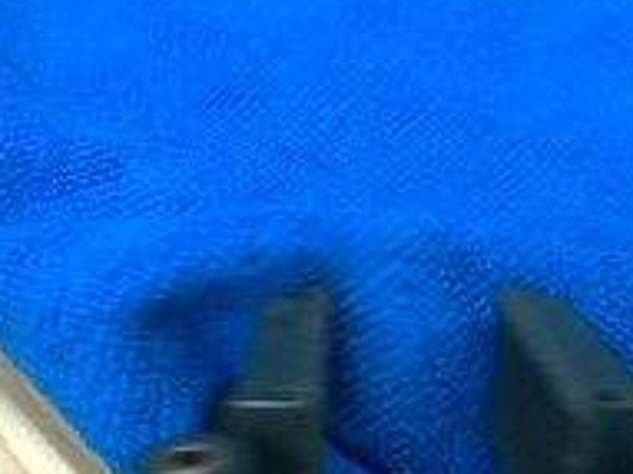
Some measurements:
Between the point at [372, 170] and the point at [614, 309], the nearer to the camera turns out to be the point at [614, 309].
Between the point at [227, 41] and the point at [87, 210], the nearer to the camera turns out to be the point at [87, 210].
Between the point at [518, 61] and the point at [439, 366], the nearer to the camera turns out to be the point at [439, 366].
Along the camera's viewing axis, the point at [94, 130] is 14 centimetres out.
distance from the point at [518, 61] to the point at [94, 130] is roughly 9 centimetres
Measured in 3D, the distance from the point at [614, 309] to the point at [372, 170] is 6 centimetres.
